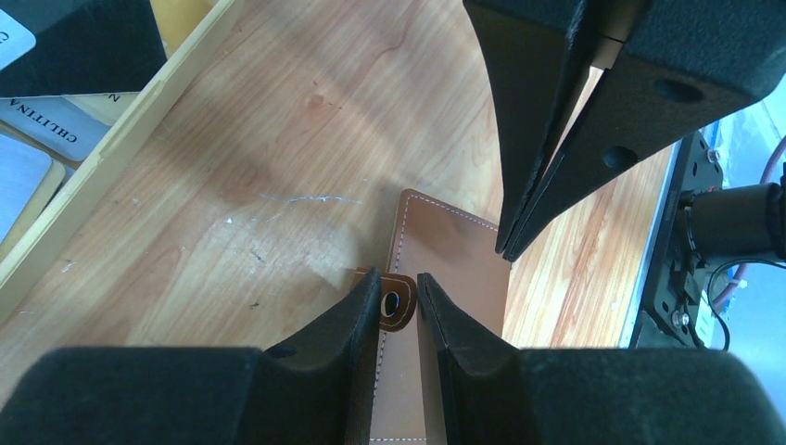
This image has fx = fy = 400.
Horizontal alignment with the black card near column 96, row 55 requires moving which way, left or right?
left
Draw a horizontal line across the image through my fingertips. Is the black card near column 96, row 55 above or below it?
above
